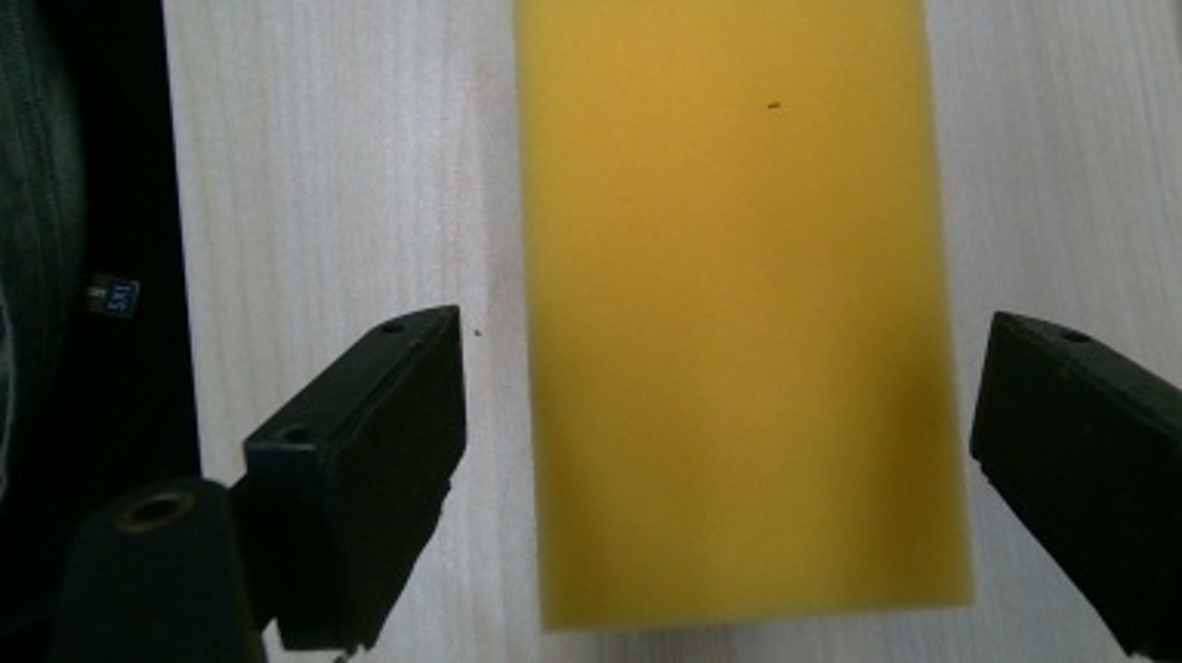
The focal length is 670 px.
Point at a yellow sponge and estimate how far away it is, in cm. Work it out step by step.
Pixel: (751, 485)
Edges: (528, 299), (944, 276)
Span in the image = √((944 − 528)² + (299 − 276)²) = 417 px
Real span ≈ 6.8 cm
Distance = focal length × real span / span in the image = 670 × 6.8 / 417 = 10.9 cm
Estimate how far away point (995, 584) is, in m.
0.139
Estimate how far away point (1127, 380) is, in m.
0.071
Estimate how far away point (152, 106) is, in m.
0.246
